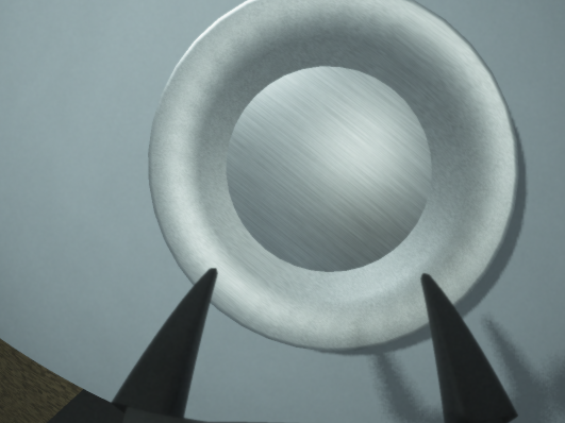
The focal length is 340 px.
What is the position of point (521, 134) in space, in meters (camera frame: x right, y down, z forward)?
(0.143, -0.048, 0.167)

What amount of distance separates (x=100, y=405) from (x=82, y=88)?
2.057 feet

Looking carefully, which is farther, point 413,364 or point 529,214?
point 413,364

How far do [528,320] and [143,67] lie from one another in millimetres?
330

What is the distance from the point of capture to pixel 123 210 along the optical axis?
249 millimetres

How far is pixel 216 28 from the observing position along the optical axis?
7.01 inches

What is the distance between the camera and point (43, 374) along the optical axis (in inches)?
75.28

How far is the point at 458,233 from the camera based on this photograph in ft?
0.58

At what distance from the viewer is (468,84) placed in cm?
15.5

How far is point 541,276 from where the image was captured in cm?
17.9

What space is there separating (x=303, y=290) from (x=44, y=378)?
9.106 feet

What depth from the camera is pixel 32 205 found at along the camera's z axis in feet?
0.93

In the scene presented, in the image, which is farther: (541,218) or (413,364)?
(413,364)

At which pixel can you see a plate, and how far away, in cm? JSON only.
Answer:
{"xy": [332, 164], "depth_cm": 19.8}

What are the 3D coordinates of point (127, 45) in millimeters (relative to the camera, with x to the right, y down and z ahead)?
(-120, -125, 220)

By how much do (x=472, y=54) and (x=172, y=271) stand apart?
0.24m

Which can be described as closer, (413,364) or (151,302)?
(413,364)

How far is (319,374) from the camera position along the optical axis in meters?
0.24
